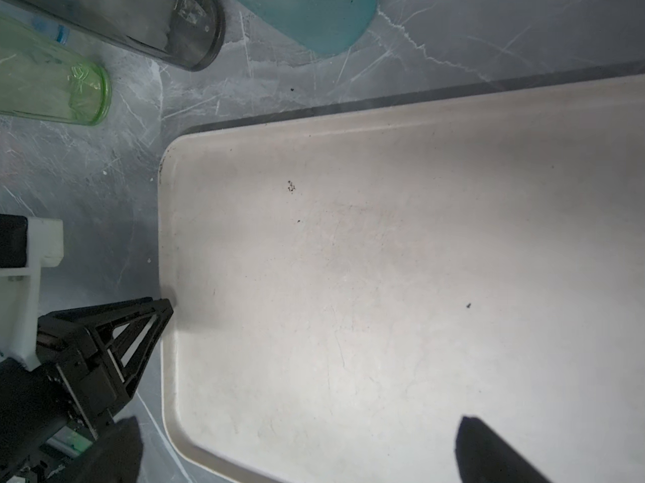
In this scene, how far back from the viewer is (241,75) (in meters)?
0.270

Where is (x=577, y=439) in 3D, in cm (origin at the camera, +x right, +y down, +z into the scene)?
(13.9, 10.3, 19.8)

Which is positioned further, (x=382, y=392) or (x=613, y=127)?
(x=382, y=392)

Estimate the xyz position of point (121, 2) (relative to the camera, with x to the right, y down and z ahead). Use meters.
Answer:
(-0.120, -0.134, 0.193)

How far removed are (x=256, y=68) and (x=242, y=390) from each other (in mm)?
249

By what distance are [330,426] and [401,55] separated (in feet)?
0.815

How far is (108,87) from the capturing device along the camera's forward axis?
1.072ft

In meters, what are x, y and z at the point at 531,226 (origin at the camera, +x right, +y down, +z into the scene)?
(0.116, -0.008, 0.199)

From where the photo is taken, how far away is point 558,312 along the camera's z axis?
197 mm

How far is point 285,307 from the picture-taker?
26.4 centimetres

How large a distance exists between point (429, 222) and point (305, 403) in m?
0.158

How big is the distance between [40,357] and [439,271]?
0.255 m

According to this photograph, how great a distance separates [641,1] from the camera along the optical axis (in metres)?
0.180

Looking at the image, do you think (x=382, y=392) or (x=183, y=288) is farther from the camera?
(x=183, y=288)

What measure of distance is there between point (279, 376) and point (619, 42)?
283 millimetres

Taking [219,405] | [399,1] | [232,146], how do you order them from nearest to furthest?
[399,1], [232,146], [219,405]

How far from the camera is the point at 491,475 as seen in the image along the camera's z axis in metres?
0.081

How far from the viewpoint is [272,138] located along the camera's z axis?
258 millimetres

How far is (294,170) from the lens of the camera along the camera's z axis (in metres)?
0.253

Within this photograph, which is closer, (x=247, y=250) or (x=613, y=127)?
(x=613, y=127)

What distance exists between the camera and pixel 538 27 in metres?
0.196

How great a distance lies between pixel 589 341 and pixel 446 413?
0.290 feet

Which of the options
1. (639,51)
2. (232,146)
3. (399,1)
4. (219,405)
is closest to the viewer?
(639,51)
